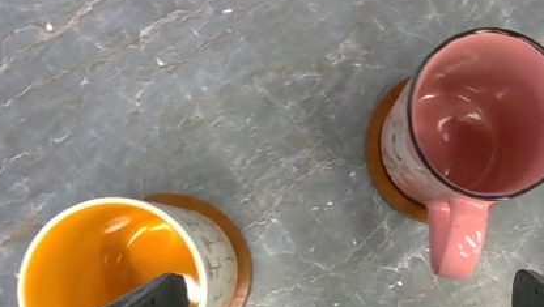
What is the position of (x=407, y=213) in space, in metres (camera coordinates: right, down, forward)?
(0.095, 0.042, 0.384)

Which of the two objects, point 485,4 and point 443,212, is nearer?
point 443,212

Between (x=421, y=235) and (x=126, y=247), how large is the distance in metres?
0.20

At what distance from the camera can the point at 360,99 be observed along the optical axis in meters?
0.41

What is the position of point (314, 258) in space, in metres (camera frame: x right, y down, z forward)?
(0.030, 0.074, 0.393)

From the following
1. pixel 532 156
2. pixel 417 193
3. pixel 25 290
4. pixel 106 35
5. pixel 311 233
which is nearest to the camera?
pixel 25 290

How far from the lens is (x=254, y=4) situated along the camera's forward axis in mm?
419

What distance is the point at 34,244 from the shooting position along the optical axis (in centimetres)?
27.5

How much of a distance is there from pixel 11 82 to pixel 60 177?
0.240 ft

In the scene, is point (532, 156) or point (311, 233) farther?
point (311, 233)

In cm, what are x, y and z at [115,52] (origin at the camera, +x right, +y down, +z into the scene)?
(-10.6, -6.8, 42.0)

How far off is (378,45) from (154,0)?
0.525 feet

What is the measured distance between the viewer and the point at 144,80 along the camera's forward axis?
16.41 inches

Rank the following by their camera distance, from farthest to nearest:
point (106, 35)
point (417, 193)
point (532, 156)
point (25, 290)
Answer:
point (106, 35)
point (417, 193)
point (532, 156)
point (25, 290)

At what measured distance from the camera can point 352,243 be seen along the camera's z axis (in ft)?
1.29

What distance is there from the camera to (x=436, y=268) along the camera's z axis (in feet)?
0.94

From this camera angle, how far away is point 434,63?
0.934ft

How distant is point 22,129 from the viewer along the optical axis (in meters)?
0.42

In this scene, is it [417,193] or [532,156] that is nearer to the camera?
[532,156]

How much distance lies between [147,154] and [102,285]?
101 millimetres

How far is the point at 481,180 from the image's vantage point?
37.0 cm

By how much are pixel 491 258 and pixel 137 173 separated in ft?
0.84
